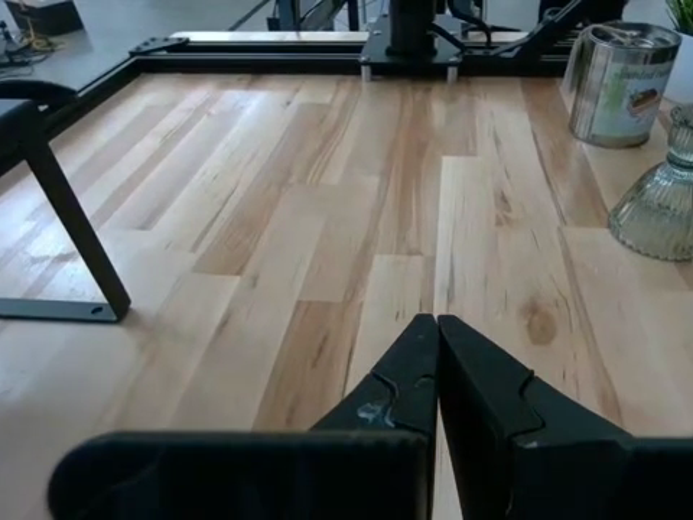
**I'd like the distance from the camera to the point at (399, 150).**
approx. 446 millimetres

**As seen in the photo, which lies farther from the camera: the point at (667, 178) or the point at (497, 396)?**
the point at (667, 178)

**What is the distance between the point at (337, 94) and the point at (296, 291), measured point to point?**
approx. 328 millimetres

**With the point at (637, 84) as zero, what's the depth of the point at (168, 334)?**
approx. -84 millimetres

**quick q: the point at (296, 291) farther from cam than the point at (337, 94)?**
no

